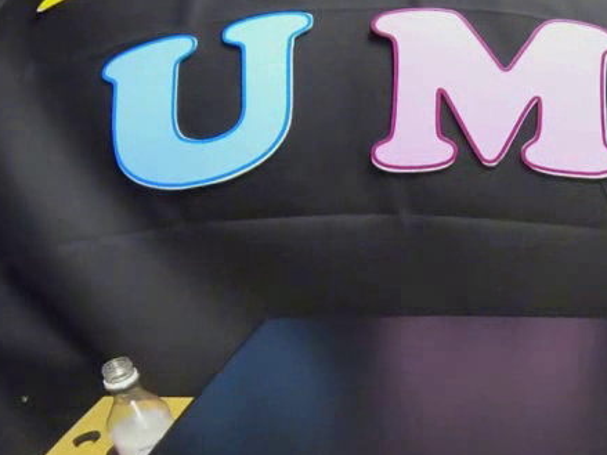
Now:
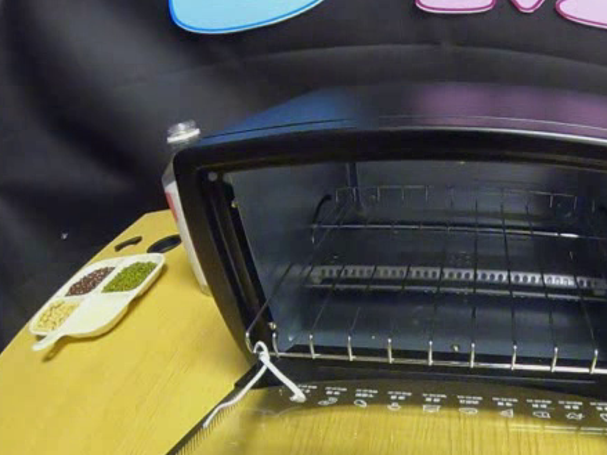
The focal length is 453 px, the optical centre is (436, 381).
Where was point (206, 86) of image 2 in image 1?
[156, 256]
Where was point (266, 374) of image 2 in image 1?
out of view
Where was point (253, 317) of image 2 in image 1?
out of view
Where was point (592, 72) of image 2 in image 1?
[558, 235]
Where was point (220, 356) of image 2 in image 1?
out of view
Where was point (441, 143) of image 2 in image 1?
out of view
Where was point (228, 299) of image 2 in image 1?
out of view
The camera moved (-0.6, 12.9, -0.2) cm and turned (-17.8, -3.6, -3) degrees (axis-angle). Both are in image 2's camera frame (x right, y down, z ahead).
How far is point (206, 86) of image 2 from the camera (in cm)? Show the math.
In image 1: (156, 256)
Lens distortion: too large to triangulate
Depth by eye ≈ 47.5 cm
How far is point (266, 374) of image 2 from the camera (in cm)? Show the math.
In image 1: out of view, so can't triangulate
Depth by eye ≈ 27.1 cm
